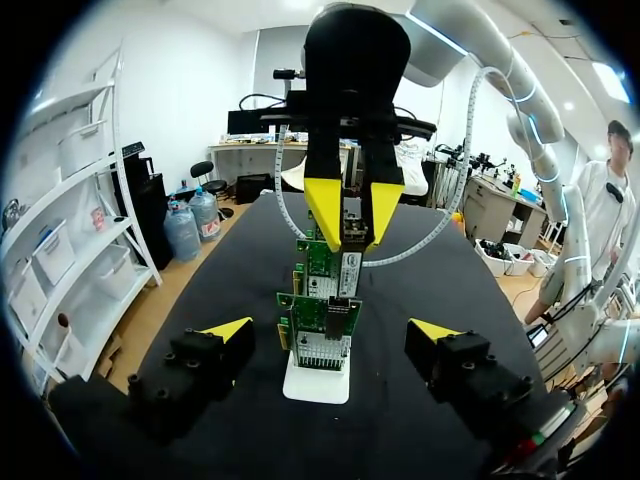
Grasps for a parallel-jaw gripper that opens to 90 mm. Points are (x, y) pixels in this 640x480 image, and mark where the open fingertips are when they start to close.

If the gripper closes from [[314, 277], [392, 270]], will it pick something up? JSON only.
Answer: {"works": true}

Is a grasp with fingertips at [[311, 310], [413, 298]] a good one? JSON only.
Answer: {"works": false, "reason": "misses"}

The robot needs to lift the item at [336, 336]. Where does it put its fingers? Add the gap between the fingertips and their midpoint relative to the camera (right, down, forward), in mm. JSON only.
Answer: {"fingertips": [[265, 288], [379, 274]], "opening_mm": 87, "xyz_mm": [-3, 27, 150]}

